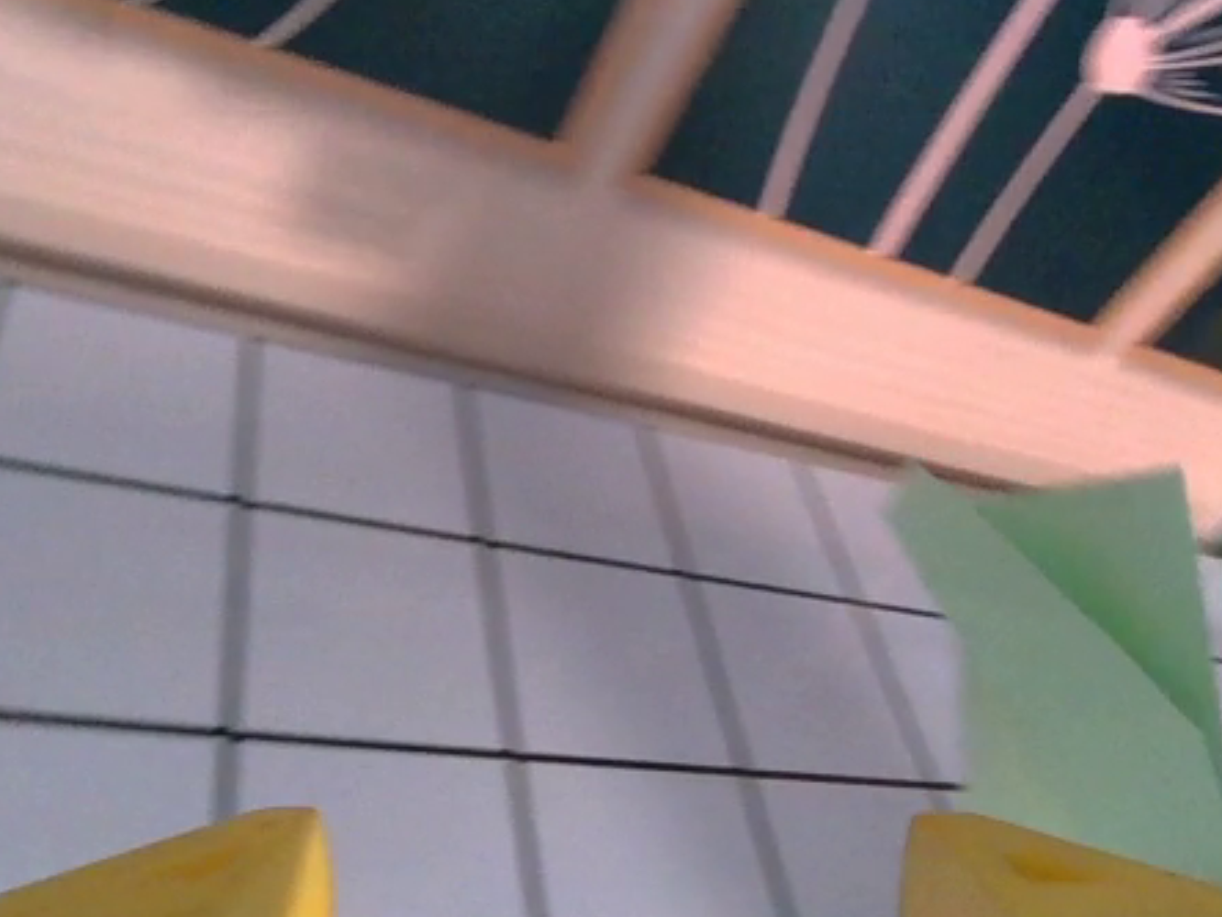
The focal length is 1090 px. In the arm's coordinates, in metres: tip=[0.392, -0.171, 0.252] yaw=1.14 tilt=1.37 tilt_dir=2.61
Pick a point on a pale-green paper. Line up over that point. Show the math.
Pale-green paper: pixel (1077, 670)
Spot straight below the gripper: below the image
Offset right in the image ≈ 0.146 m
Offset up in the image ≈ 0.116 m
Image right, in the arm's axes = (cos(yaw), sin(yaw)) = (cos(1.14), sin(1.14)) = (0.418, 0.909)
Image up, in the arm's axes = (-sin(yaw), cos(yaw)) = (-0.909, 0.418)
Move = offset right × image right + offset up × image up = 0.146 × (0.418, 0.909) + 0.116 × (-0.909, 0.418) = (-0.044, 0.181) m
Goal = tip + move = (0.392, -0.171) + (-0.044, 0.181) = (0.348, 0.010) m
Distance to move = √((-0.044)² + 0.181²) = 0.186 m
Already lined up (within 0.02 m)? 0.186 ≥ 0.02, so no
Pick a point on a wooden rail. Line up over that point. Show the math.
Wooden rail: pixel (273, 188)
Spot straight below the gripper: below the image
Offset right in the image ≈ -0.077 m
Offset up in the image ≈ 0.392 m
Image right, in the arm's axes = (cos(yaw), sin(yaw)) = (cos(1.14), sin(1.14)) = (0.418, 0.909)
Image up, in the arm's axes = (-sin(yaw), cos(yaw)) = (-0.909, 0.418)
Move = offset right × image right + offset up × image up = -0.077 × (0.418, 0.909) + 0.392 × (-0.909, 0.418) = (-0.389, 0.094) m
Goal = tip + move = (0.392, -0.171) + (-0.389, 0.094) = (0.003, -0.077) m
Distance to move = √((-0.389)² + 0.094²) = 0.400 m
Already lined up (within 0.02 m)? 0.400 ≥ 0.02, so no
